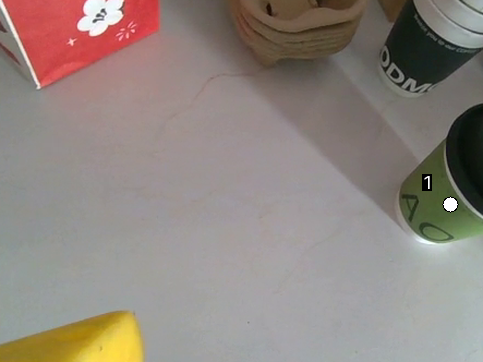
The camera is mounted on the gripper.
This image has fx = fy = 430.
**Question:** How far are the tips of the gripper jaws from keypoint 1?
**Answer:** The fingertips are 21.2 cm from keypoint 1.

